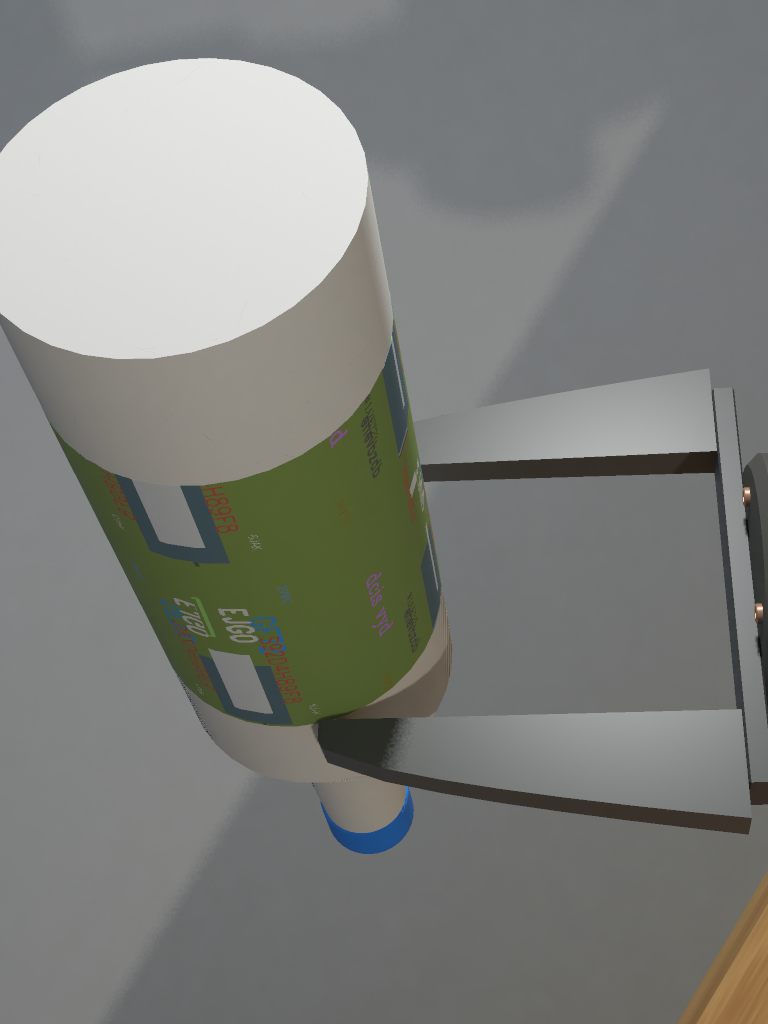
Estimate depth: the bottle seen at column 235, row 404. (in cm)
=> 29.2 centimeters.
Is the point at column 685, row 69 nearer the camera than the point at column 389, row 543, or is it the reverse?
=> The point at column 389, row 543.
The point at column 168, row 357: less than 50 centimeters from camera?
=> Yes.
